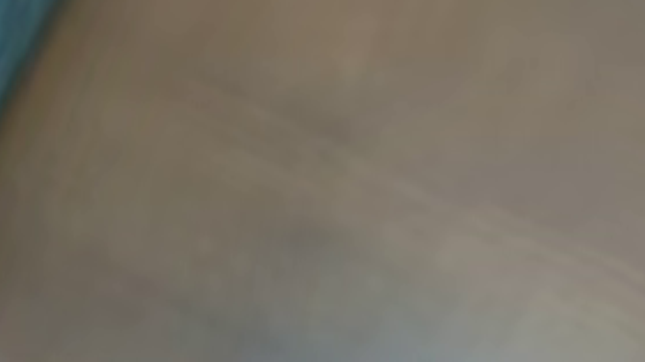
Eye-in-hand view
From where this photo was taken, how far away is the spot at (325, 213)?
Looks like 31.3 centimeters.
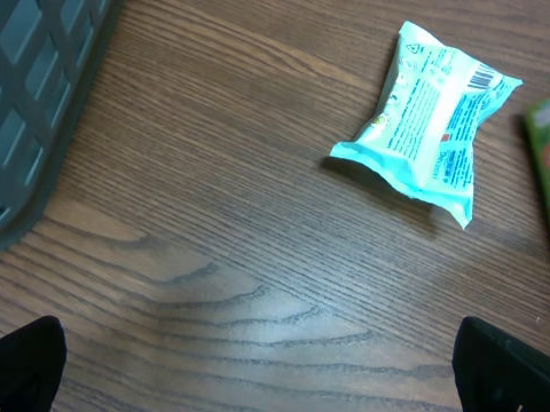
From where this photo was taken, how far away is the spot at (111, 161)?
Looks like 21.6 centimeters.
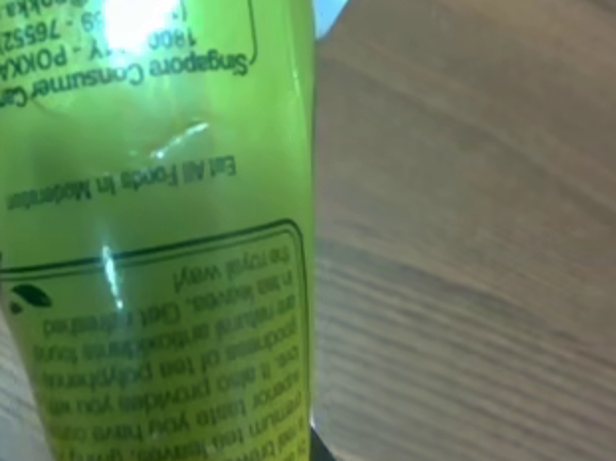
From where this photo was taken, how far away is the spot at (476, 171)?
Looks like 41.7 centimeters.
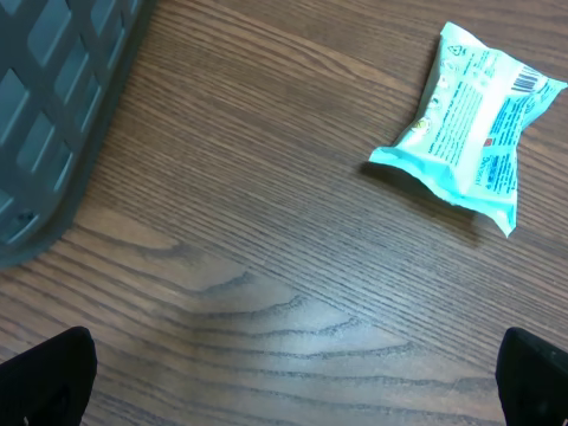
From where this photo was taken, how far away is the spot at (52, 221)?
Looks like 19.0 centimeters.
